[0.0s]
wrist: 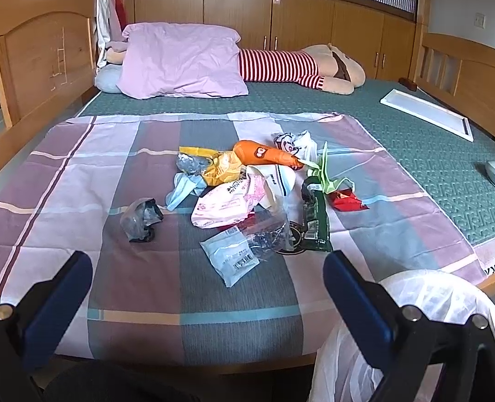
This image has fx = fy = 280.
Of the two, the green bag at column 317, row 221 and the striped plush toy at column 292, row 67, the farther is the striped plush toy.
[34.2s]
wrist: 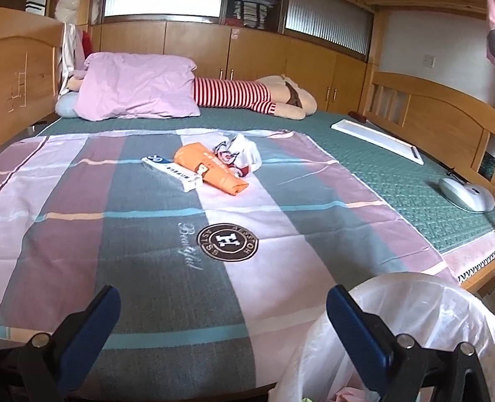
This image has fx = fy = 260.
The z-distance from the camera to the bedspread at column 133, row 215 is 13.8 in.
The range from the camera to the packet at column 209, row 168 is 17.7 in.
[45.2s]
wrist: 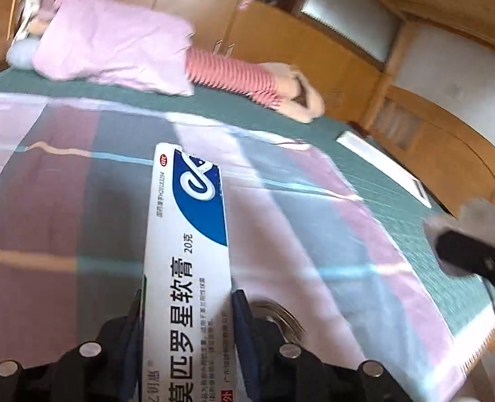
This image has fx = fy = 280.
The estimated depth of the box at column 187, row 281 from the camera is 4.1 in.
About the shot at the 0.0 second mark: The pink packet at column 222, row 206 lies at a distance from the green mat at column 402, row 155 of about 24.5 in.
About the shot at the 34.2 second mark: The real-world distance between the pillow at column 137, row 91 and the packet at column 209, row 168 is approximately 25.3 in.
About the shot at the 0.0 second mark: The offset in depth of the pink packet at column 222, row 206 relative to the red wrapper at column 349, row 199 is -3.1 in.
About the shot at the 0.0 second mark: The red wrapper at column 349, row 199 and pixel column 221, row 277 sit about 10.8 in from each other.
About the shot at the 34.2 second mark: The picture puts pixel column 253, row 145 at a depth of 19.0 in.
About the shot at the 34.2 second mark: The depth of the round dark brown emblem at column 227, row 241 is 13.4 in.
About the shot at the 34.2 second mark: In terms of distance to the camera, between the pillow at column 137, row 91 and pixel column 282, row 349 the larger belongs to the pillow at column 137, row 91.
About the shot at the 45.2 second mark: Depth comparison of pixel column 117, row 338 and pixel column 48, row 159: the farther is pixel column 48, row 159.
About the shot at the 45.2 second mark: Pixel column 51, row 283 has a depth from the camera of 7.3 in.
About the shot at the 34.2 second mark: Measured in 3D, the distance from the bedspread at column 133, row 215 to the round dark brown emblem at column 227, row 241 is 5.8 in.
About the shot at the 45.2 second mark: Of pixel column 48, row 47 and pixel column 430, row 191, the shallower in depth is pixel column 48, row 47.
